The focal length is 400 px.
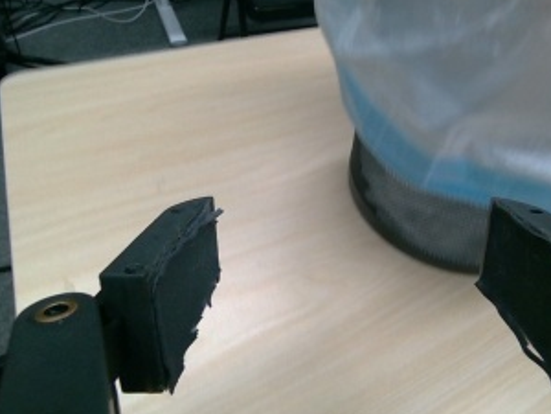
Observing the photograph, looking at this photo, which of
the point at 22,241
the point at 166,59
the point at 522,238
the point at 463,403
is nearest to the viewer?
the point at 522,238

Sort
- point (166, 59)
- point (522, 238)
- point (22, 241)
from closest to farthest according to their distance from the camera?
point (522, 238), point (22, 241), point (166, 59)

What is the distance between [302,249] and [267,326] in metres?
0.07

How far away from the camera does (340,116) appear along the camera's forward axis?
0.42 metres

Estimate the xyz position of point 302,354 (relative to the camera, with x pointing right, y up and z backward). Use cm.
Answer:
(1.7, -9.3, -25.2)

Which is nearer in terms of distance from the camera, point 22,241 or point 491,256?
point 491,256

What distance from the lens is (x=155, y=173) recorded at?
1.147 ft

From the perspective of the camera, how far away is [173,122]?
39.8 centimetres

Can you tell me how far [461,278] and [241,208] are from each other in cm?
18.1

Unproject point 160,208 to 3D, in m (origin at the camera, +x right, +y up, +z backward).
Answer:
(-0.090, -0.001, -0.325)

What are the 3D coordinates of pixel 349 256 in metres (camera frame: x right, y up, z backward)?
(0.057, -0.038, -0.301)

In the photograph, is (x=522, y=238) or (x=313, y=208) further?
(x=313, y=208)

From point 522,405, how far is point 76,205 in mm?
343

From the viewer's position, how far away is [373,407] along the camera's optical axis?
22.9 centimetres

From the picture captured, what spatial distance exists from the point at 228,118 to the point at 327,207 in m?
0.15

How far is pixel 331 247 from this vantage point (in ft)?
1.00

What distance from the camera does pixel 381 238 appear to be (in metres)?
0.31

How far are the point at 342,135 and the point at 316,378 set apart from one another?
0.24 meters

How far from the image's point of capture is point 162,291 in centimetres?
7.4

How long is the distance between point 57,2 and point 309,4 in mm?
1422

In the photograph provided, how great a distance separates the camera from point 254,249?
302 mm

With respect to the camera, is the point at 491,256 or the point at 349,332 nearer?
the point at 491,256

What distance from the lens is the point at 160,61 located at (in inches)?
18.67
